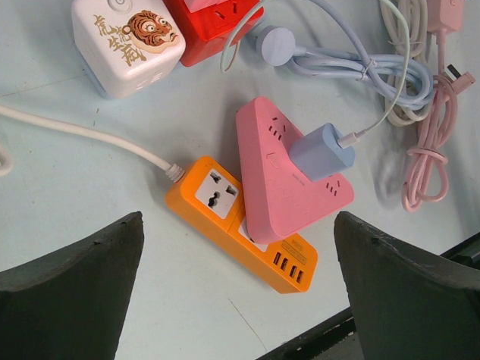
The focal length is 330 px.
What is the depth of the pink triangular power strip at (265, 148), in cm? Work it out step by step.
Real size ≈ 12.6 cm
Endpoints: (243, 106), (308, 225)
Size in the image = √((308 − 243)² + (225 − 106)²) = 136 px
Depth = focal length × real size / size in the image = 330 × 12.6 / 136 = 30.6 cm
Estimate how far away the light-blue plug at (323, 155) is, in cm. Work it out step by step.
Real size ≈ 4.3 cm
Endpoints: (310, 133), (334, 174)
Size in the image = √((334 − 310)² + (174 − 133)²) = 48 px
Depth = focal length × real size / size in the image = 330 × 4.3 / 48 = 29.6 cm
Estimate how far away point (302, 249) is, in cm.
32.2
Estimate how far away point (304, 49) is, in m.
0.33
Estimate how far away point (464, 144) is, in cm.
47.3
